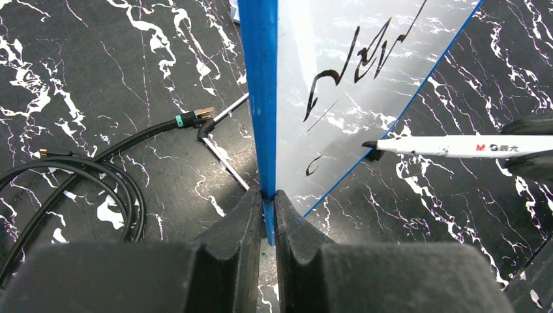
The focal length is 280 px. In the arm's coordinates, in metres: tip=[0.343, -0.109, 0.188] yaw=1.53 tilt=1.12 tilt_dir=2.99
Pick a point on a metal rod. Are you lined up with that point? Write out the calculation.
Metal rod: pixel (206, 139)
Spot straight below the gripper: (266, 192)
Gap right in the picture ≈ -0.033 m
Gap up in the picture ≈ 0.076 m
Picture right, in the arm's axes = (cos(yaw), sin(yaw)) = (cos(1.53), sin(1.53)) = (0.041, 0.999)
Picture up, in the arm's axes = (-sin(yaw), cos(yaw)) = (-0.999, 0.041)
Move = gap right · picture right + gap up · picture up = -0.033 · (0.041, 0.999) + 0.076 · (-0.999, 0.041) = (-0.077, -0.030) m
New position = tip + move = (0.343, -0.109) + (-0.077, -0.030) = (0.266, -0.139) m
Length of the move = √((-0.077)² + (-0.030)²) = 0.083 m
Lined up (within 0.02 m)? 0.083 ≥ 0.02, so no
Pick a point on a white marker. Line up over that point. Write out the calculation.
White marker: pixel (496, 146)
Spot straight below the gripper: (266, 192)
Gap right in the picture ≈ 0.083 m
Gap up in the picture ≈ 0.014 m
Picture right, in the arm's axes = (cos(yaw), sin(yaw)) = (cos(1.53), sin(1.53)) = (0.041, 0.999)
Picture up, in the arm's axes = (-sin(yaw), cos(yaw)) = (-0.999, 0.041)
Move = gap right · picture right + gap up · picture up = 0.083 · (0.041, 0.999) + 0.014 · (-0.999, 0.041) = (-0.011, 0.083) m
New position = tip + move = (0.343, -0.109) + (-0.011, 0.083) = (0.332, -0.026) m
Length of the move = √((-0.011)² + 0.083²) = 0.084 m
Lined up before moving (within 0.02 m)? 0.084 ≥ 0.02, so no
